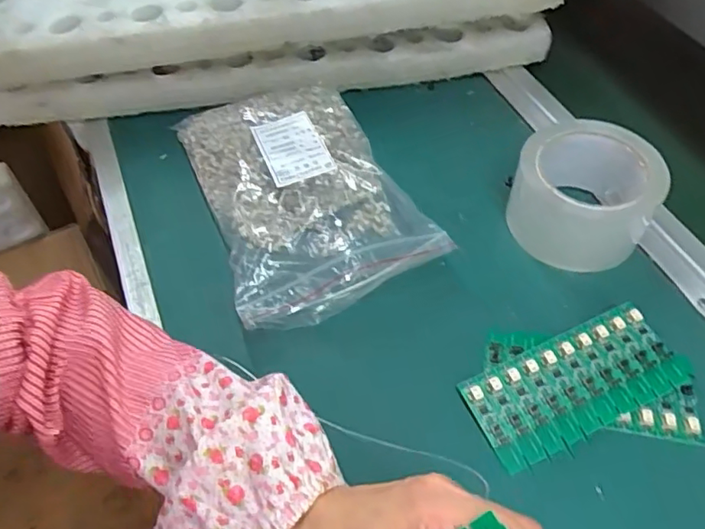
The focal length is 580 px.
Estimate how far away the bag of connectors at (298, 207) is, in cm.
47.7
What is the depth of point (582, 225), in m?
0.408
